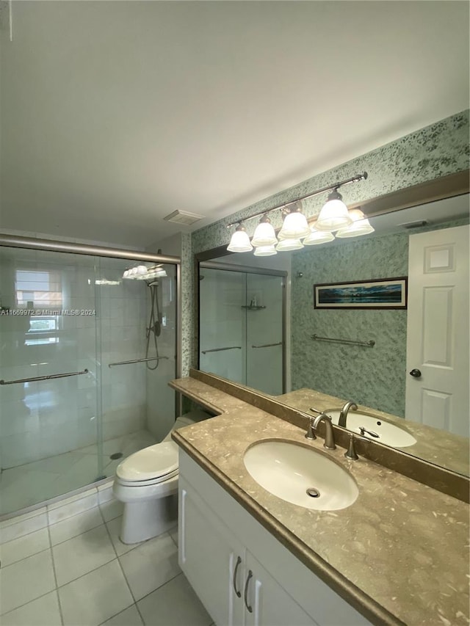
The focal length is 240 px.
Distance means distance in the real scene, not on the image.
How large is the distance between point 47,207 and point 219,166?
1.41 meters

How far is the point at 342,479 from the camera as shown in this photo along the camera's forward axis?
3.25 feet

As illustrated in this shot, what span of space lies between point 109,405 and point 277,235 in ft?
8.12

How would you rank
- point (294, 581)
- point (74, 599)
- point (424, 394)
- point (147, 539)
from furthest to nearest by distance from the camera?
point (147, 539)
point (74, 599)
point (424, 394)
point (294, 581)

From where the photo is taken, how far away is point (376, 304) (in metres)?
1.12

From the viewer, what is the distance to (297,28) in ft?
2.03

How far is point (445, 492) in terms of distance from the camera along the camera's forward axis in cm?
86

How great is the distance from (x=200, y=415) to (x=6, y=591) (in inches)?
54.2

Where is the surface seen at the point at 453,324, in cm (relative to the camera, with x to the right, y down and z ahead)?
(82, 4, 91)

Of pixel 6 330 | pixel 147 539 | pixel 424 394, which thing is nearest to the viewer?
pixel 424 394

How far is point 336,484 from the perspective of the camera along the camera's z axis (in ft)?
3.30

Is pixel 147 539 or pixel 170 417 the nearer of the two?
pixel 147 539

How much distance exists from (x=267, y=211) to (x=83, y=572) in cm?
236

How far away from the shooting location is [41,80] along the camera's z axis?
0.77 metres

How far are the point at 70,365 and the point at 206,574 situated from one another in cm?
216

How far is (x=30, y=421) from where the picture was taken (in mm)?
2305

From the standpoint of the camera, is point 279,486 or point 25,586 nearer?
point 279,486

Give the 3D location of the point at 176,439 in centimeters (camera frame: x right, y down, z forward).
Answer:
(-30, 64, 123)

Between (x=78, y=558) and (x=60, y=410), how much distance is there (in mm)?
1363

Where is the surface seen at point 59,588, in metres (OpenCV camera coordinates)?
(-0.94, 1.48, 1.31)

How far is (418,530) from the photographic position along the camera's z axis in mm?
709

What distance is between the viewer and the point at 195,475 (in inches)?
44.5

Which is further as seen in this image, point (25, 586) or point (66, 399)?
point (66, 399)
